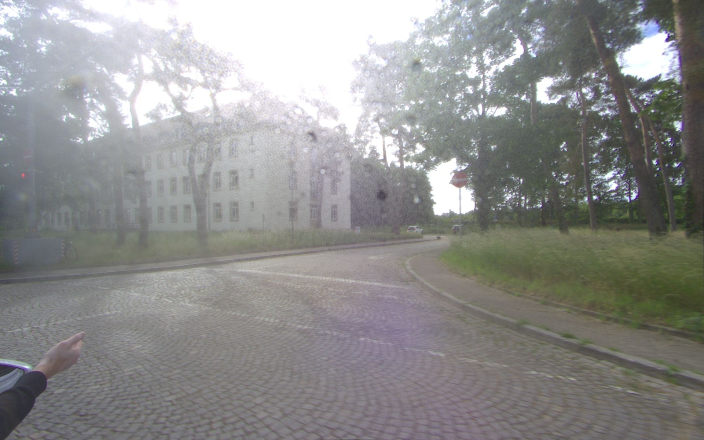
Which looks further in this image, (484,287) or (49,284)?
(49,284)

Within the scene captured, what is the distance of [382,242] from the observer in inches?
1222

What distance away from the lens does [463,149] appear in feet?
59.5

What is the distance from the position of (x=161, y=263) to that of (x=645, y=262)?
15396 mm

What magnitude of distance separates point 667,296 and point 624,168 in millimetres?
93746

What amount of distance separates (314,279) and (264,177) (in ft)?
99.7

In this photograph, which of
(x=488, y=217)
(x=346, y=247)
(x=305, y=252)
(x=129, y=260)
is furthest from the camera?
(x=346, y=247)

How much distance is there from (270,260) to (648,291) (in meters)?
13.7

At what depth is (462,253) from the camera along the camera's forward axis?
465 inches

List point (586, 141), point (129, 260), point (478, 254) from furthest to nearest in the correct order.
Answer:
point (586, 141) → point (129, 260) → point (478, 254)

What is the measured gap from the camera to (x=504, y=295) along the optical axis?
7637 mm

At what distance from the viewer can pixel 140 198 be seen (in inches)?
802

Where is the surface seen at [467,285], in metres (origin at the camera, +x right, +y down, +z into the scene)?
(2.82, 1.39, 8.83)

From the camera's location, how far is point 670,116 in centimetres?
658

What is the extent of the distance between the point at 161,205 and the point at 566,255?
51927 mm

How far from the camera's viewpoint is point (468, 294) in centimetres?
790

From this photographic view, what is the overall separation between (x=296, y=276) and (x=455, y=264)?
5.09 m

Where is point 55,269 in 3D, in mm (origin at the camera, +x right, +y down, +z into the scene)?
(-10438, 1445, 12677)

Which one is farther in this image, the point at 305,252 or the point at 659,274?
the point at 305,252

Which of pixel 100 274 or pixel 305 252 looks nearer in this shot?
pixel 100 274

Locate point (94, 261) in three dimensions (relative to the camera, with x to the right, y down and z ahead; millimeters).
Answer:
(-9881, 1300, 13796)

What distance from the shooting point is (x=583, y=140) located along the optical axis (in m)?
38.2

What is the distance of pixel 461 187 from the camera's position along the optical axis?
13619 mm
